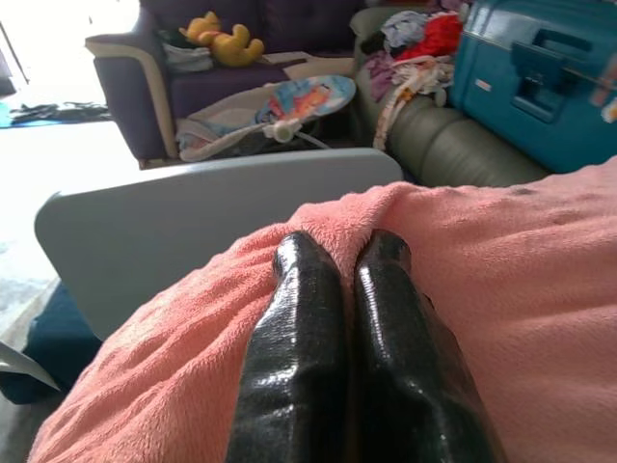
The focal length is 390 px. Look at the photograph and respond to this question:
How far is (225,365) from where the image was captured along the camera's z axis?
0.277ft

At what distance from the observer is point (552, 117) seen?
0.754m

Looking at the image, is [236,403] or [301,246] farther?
[301,246]

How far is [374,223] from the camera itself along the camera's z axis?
0.108 meters

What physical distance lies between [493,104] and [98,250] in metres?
0.873

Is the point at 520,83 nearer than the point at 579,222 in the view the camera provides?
No

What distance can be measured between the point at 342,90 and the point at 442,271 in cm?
140.5

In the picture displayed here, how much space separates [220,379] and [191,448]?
14mm

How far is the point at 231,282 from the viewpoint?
0.118 metres

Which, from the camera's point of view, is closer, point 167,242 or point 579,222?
point 579,222

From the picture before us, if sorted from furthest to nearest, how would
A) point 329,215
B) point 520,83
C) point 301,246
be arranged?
point 520,83
point 329,215
point 301,246

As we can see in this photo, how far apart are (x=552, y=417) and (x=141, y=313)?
12.8cm

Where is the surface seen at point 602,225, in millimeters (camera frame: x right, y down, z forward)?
(86, -2, 117)

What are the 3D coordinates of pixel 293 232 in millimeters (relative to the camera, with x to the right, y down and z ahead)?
(-5, 0, 102)

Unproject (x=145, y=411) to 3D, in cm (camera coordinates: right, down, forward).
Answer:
(-3.4, 3.7, 8.1)

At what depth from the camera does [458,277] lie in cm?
10.7

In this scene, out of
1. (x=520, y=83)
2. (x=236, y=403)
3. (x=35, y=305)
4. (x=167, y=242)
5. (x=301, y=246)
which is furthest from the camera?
(x=35, y=305)

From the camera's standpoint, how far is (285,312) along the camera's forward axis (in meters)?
0.065

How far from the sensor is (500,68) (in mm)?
866

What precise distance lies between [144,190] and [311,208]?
279 mm

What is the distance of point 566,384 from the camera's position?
0.080m

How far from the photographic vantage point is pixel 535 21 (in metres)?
0.778

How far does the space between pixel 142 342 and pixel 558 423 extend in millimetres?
107
